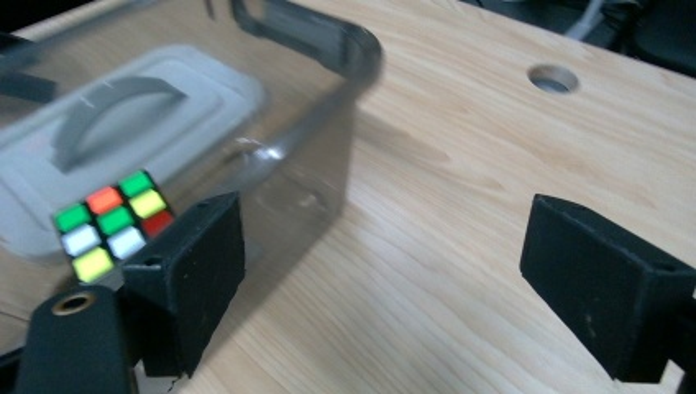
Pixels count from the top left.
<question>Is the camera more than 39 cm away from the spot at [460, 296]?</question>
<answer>No.</answer>
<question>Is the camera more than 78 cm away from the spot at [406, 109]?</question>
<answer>No.</answer>
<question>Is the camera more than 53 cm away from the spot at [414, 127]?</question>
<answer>No.</answer>
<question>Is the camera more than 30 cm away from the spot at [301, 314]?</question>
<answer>No.</answer>
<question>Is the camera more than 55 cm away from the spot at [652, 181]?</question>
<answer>No.</answer>
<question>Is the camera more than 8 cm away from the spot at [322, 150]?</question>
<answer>Yes.</answer>
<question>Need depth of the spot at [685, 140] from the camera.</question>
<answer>30.9 cm.</answer>
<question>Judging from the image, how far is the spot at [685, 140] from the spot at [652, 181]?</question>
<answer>6.7 cm.</answer>
